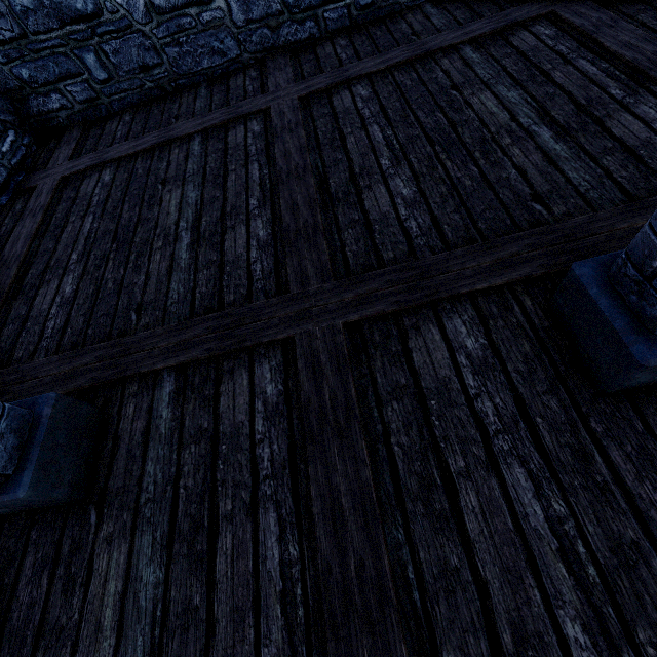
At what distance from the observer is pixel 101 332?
8.34 ft

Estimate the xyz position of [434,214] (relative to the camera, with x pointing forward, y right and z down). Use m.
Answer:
(2.37, 0.77, -0.82)

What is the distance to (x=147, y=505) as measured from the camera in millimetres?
1797

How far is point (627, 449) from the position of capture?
1.44 metres

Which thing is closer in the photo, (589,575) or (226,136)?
(589,575)

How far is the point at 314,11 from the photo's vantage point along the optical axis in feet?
13.4

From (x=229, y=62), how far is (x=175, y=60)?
27.1 inches

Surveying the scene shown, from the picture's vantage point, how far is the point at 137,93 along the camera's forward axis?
4527mm

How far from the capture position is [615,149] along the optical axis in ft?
7.46

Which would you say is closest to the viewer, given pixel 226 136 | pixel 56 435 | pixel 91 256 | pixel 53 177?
pixel 56 435

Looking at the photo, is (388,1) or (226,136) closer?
(226,136)

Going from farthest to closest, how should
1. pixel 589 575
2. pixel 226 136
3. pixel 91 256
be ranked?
pixel 226 136 → pixel 91 256 → pixel 589 575

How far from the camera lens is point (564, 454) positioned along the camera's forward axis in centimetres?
148

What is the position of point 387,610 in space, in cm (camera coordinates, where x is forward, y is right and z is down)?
(133, 24, 114)

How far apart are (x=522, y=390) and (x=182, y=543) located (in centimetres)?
188

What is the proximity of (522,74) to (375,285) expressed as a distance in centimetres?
258

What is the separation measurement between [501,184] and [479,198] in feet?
0.65

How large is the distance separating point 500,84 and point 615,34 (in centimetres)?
104

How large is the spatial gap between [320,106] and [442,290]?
8.77 ft

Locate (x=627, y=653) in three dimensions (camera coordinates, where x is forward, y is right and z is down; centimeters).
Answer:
(115, 105, 114)

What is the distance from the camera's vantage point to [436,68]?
3305 mm

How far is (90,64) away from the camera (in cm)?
419

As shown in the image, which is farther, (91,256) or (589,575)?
(91,256)
